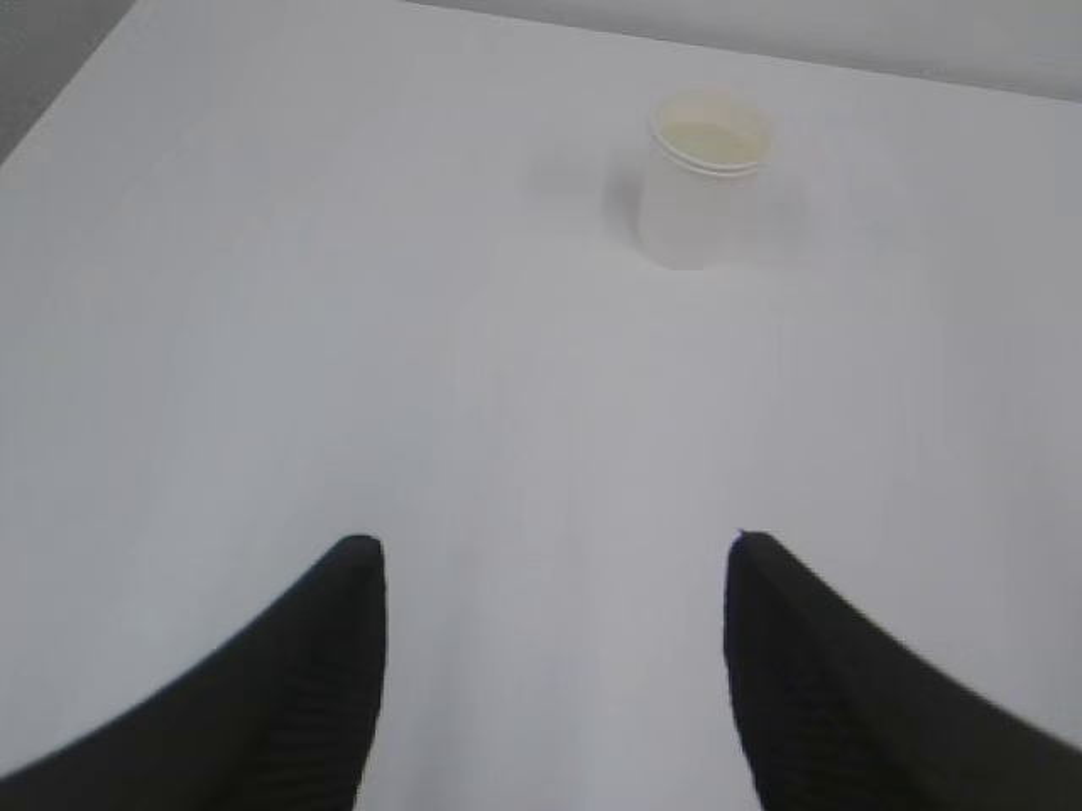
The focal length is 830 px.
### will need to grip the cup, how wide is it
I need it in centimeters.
7 cm

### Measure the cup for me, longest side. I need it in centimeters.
11 cm

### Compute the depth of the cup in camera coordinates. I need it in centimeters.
51 cm

